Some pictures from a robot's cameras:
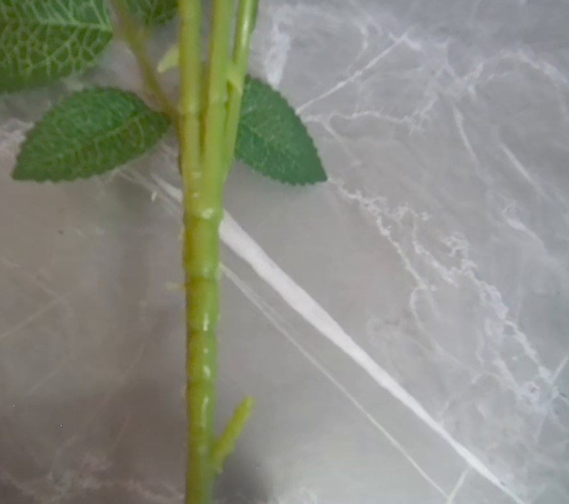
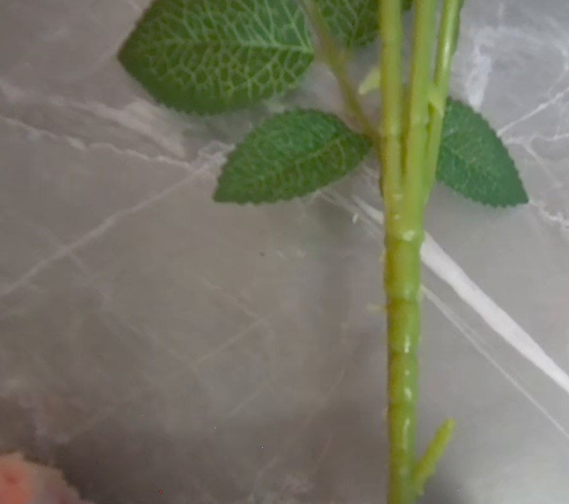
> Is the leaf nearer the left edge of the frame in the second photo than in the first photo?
no
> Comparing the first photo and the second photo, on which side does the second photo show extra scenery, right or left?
left
